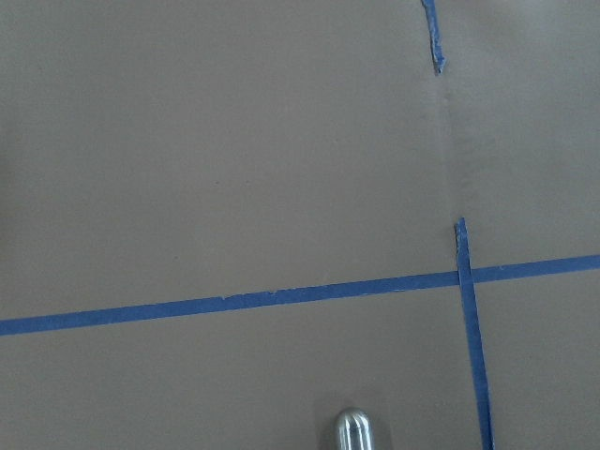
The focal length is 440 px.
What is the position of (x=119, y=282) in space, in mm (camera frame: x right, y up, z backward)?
(-121, -37, -292)

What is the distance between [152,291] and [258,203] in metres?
0.092

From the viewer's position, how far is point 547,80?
321 mm

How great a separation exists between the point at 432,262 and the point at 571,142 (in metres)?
0.138

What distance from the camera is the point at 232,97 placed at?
0.309 meters

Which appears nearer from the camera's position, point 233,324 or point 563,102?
point 233,324

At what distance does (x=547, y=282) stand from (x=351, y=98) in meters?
0.190

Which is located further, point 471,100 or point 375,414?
point 471,100

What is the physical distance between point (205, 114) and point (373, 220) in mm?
139

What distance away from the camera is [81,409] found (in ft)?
0.925

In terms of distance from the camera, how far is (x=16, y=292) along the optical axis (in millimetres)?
288

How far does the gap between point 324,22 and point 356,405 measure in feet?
0.888

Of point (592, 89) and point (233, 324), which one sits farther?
point (592, 89)

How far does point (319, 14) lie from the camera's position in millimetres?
318

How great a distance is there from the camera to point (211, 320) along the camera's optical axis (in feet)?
0.957

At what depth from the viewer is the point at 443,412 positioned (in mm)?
293

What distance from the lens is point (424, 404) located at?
0.960ft

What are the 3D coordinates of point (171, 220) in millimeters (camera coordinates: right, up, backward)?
(-88, 5, -297)

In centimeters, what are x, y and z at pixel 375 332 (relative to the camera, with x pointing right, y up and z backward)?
(5.1, -7.1, -29.6)

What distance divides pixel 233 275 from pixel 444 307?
146 millimetres

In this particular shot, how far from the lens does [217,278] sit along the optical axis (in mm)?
295
